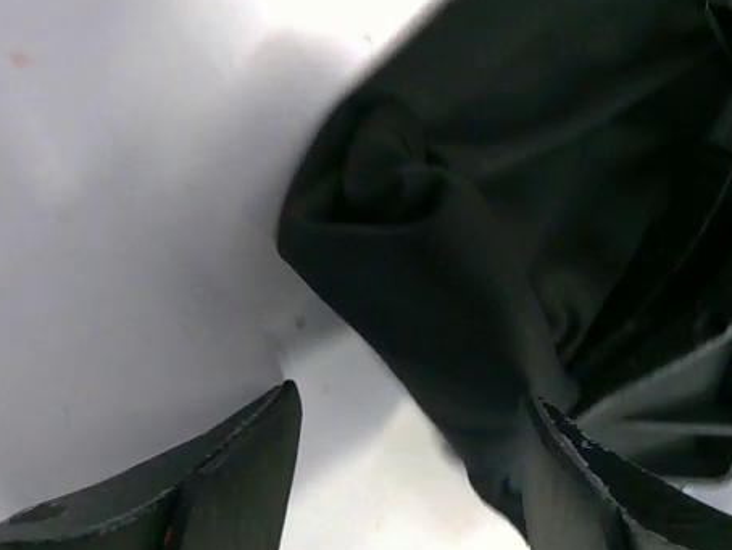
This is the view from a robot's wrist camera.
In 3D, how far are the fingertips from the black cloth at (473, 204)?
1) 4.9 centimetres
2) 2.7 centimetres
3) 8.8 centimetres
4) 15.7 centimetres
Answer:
1
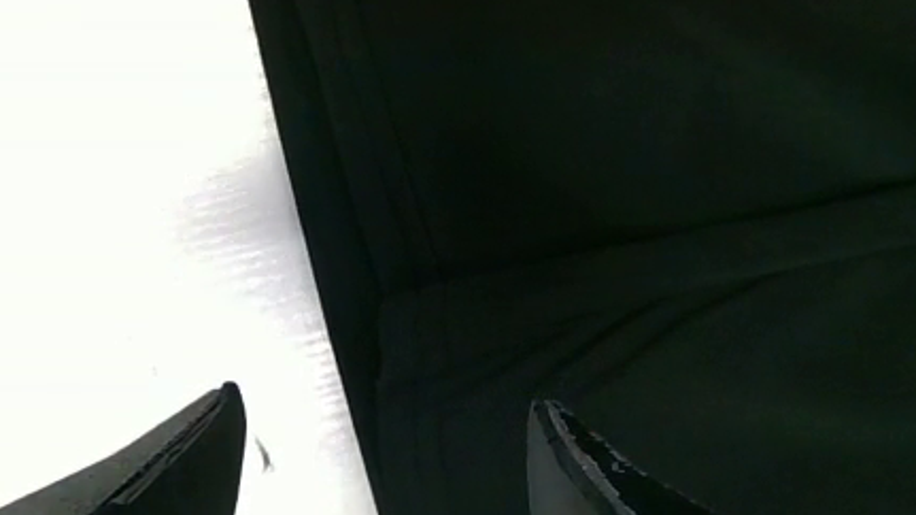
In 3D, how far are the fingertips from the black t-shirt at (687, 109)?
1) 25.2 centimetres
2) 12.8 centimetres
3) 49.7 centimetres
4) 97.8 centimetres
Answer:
2
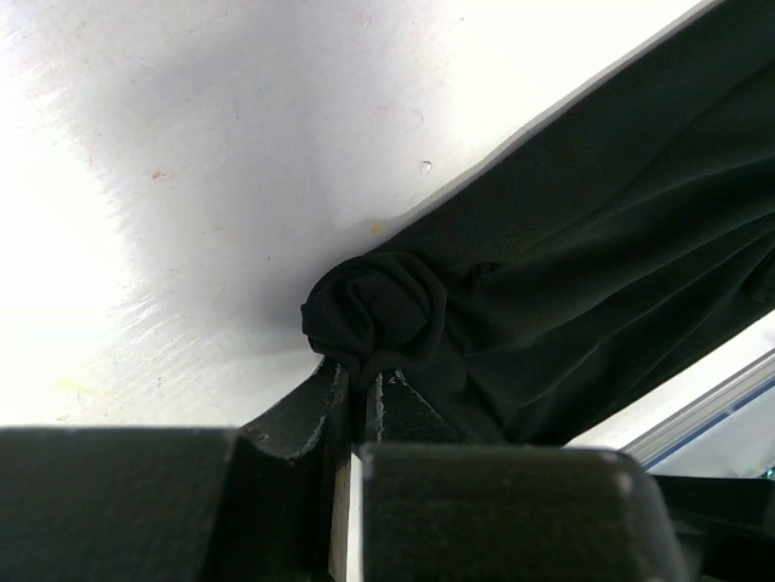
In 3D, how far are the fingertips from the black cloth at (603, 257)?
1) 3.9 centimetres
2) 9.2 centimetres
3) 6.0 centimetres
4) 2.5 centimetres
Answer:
2
